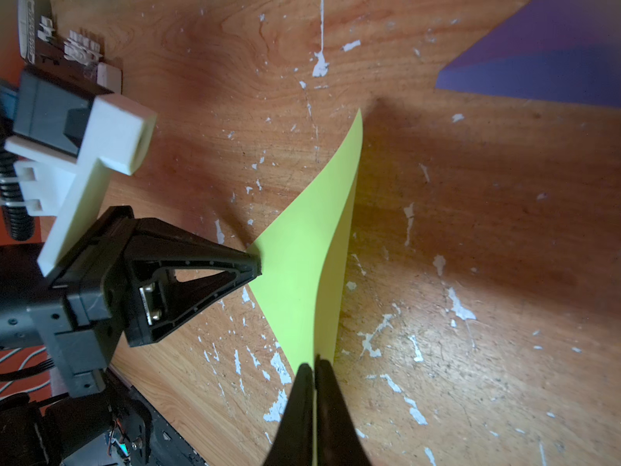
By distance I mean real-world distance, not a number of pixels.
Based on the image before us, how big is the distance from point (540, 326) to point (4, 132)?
0.834ft

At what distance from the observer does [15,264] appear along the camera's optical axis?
5.54 inches

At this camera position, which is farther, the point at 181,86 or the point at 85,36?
the point at 85,36

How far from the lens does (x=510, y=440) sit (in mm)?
126

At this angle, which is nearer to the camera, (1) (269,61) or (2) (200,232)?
(1) (269,61)

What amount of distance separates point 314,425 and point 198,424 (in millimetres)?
263

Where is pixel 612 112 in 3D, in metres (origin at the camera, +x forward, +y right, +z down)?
(0.095, 0.113, -0.042)

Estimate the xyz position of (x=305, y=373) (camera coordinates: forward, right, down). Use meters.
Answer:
(0.086, -0.002, 0.043)

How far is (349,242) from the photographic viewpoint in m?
0.158

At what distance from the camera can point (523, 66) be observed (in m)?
0.106

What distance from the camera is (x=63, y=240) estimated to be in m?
0.128

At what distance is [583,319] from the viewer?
4.20 inches

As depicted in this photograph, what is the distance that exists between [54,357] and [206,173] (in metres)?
0.143

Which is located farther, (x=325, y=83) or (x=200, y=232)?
(x=200, y=232)

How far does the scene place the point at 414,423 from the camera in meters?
0.150

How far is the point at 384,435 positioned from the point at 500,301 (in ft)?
0.342

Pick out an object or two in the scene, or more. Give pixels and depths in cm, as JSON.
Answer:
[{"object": "curve", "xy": [308, 273], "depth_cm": 17.4}]

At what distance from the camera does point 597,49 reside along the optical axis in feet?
0.310
